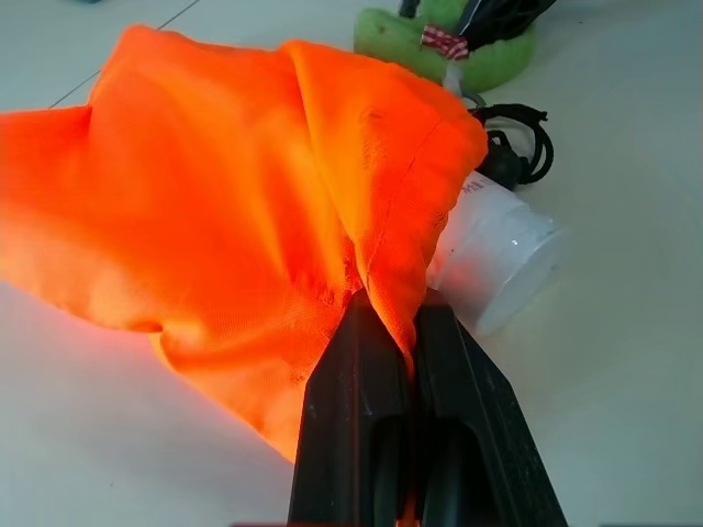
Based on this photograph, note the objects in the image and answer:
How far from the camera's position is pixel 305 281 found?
0.332ft

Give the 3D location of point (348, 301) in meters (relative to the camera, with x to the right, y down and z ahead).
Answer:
(0.000, 0.007, 0.093)

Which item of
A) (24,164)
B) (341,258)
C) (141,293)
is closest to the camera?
(341,258)

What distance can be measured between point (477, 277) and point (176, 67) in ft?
0.404

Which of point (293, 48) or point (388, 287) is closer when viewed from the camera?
point (388, 287)

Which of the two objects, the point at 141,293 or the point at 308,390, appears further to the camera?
the point at 141,293

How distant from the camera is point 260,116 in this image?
0.119 meters

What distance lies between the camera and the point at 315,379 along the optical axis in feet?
0.216

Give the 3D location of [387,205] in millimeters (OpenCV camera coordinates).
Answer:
(7, -12, 86)

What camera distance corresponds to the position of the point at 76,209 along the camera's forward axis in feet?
0.440

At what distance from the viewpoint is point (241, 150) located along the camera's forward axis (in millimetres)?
120

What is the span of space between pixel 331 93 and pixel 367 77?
0.40 inches

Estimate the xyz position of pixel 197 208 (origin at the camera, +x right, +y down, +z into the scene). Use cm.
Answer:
(-4.4, -1.7, 12.4)

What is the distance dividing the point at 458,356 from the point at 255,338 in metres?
0.055

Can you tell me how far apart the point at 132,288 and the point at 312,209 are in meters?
0.055

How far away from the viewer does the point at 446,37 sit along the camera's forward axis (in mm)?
169

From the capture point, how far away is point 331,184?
0.318ft

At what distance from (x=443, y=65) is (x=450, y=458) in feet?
0.512

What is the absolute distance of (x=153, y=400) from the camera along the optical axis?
123 mm

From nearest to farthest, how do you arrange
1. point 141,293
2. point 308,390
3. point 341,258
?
point 308,390 < point 341,258 < point 141,293

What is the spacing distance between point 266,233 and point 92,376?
0.075 meters

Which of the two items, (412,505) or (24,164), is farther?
(24,164)

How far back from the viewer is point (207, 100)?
5.30 inches
